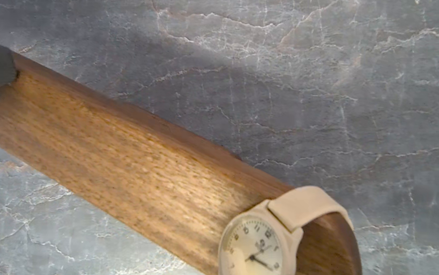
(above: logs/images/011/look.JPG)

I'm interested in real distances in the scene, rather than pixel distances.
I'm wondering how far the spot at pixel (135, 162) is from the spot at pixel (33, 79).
roughly 7.8 centimeters
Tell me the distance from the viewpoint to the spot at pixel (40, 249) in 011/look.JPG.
Approximately 24.2 centimeters.
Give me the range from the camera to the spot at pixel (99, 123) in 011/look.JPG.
The spot at pixel (99, 123) in 011/look.JPG sits about 13.6 centimeters away.
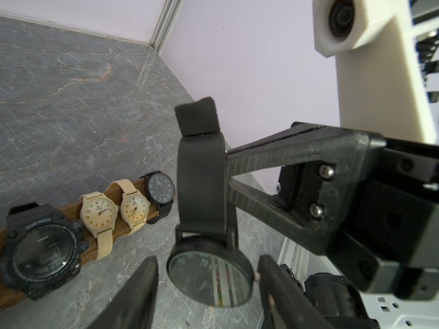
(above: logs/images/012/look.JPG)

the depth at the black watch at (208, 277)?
That's 8.1 centimeters.
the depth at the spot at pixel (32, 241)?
Depth: 12.8 centimeters.
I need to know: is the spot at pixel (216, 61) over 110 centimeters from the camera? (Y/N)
N
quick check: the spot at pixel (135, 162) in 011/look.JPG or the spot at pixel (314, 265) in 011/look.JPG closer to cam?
The spot at pixel (314, 265) in 011/look.JPG, I think.
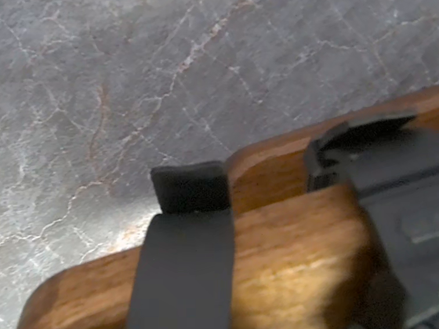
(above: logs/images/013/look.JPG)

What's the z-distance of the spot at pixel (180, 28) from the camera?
The depth is 15.9 centimeters.
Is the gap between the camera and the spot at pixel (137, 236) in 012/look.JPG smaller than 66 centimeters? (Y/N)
Y
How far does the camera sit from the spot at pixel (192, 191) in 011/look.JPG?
Somewhere near 11.4 centimeters.
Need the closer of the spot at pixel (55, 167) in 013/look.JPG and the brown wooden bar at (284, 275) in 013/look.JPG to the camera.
The brown wooden bar at (284, 275) in 013/look.JPG.
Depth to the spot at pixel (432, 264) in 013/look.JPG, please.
I'd say 7.9 centimeters.
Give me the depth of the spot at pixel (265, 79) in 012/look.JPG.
The depth is 53.1 centimeters.
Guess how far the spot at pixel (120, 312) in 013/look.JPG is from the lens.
8.5 centimeters.
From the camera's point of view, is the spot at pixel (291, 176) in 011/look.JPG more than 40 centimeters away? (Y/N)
N
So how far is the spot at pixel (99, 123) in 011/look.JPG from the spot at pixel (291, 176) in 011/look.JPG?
About 12.5 centimeters, straight-line.
